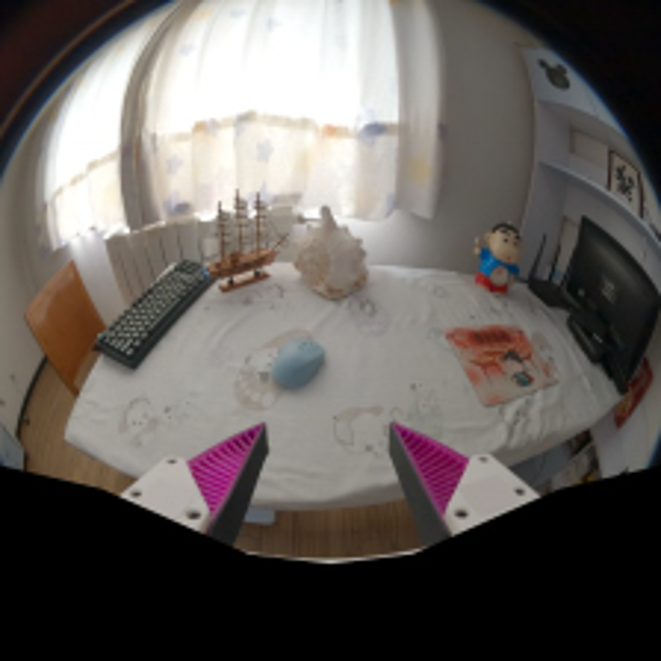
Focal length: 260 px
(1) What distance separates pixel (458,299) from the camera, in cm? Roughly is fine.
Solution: 62
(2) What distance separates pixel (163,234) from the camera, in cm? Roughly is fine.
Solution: 74
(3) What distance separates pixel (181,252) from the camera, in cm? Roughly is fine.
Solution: 80
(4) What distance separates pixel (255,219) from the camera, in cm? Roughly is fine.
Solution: 53
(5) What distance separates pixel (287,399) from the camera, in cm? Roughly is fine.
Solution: 37
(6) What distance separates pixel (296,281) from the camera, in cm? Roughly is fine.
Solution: 62
